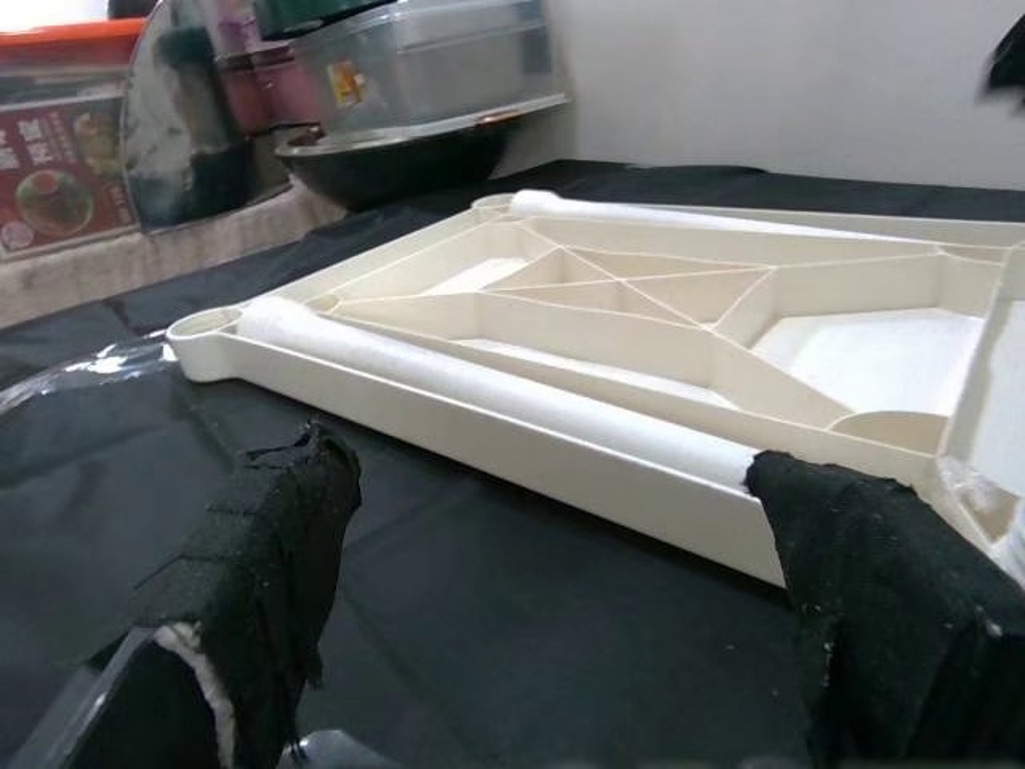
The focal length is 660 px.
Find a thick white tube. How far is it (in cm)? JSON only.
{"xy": [276, 321], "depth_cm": 42.1}
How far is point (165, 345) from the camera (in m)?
0.514
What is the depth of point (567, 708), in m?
0.198
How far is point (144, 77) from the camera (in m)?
0.907
